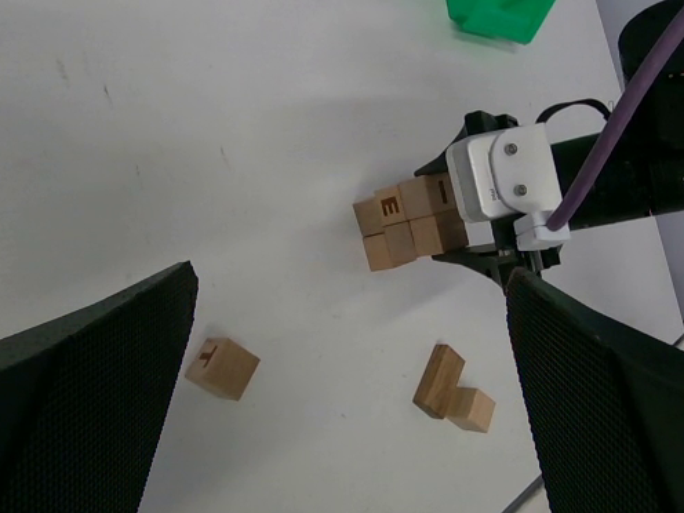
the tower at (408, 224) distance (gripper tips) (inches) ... 10.9
